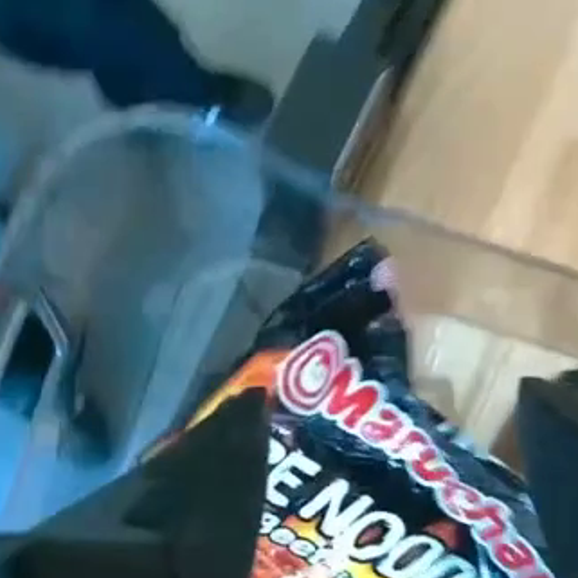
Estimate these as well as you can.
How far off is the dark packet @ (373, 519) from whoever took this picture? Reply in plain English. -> Depth: 14.7 centimeters.
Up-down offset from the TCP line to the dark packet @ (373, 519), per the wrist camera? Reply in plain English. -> Approximately 4.2 centimeters down.
